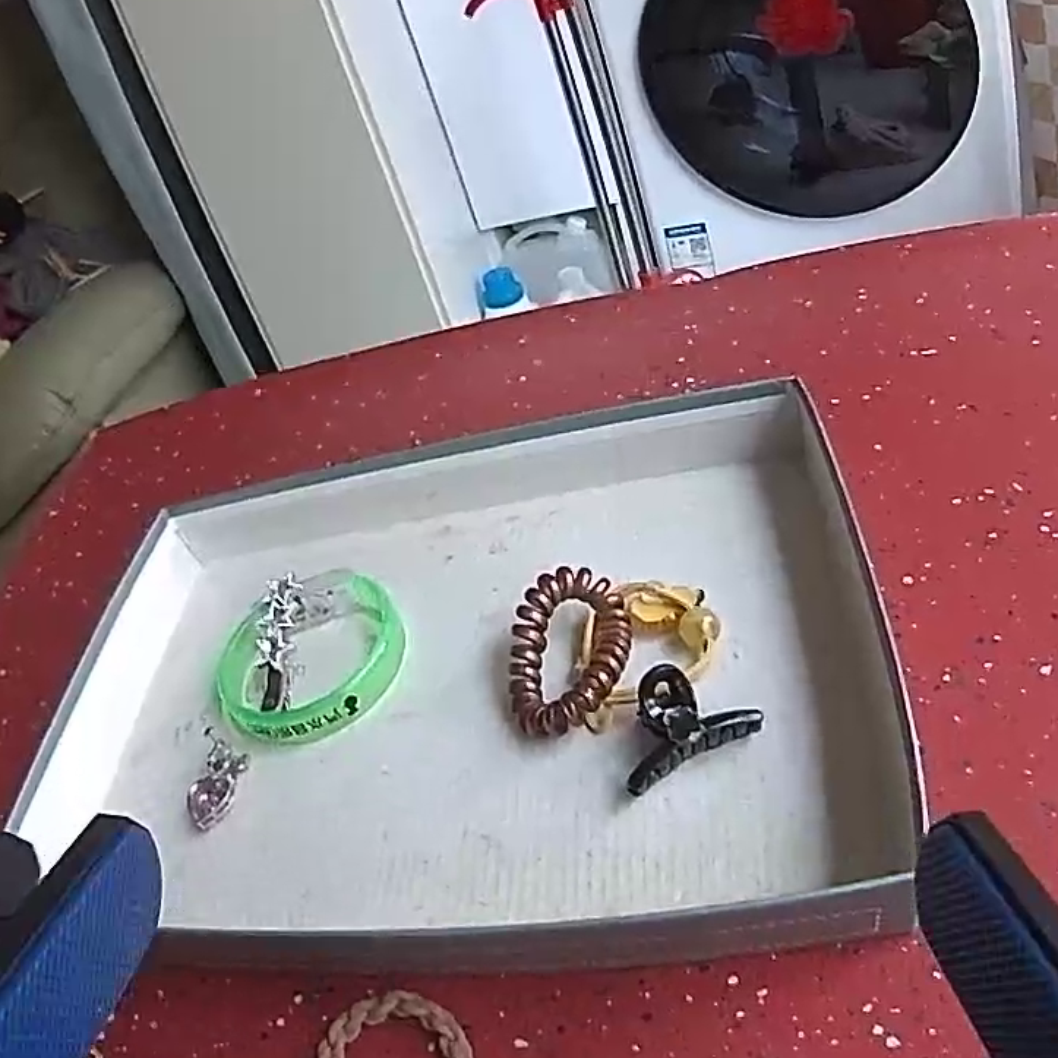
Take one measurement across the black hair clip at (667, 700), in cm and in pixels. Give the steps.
Real size ≈ 2.9 cm
Opposite edges: (650, 668), (696, 754)
Size in pixels = √((696 - 650)² + (754 - 668)²) = 98 px
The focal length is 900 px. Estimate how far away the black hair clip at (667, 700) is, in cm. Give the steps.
Depth = focal length × real size / size in pixels = 900 × 2.9 / 98 = 26.6 cm
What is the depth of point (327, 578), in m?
0.348
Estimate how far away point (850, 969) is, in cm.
20.2
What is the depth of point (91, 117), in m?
0.973
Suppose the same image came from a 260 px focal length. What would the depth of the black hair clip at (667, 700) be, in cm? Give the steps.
Depth = focal length × real size / size in pixels = 260 × 2.9 / 98 = 7.7 cm
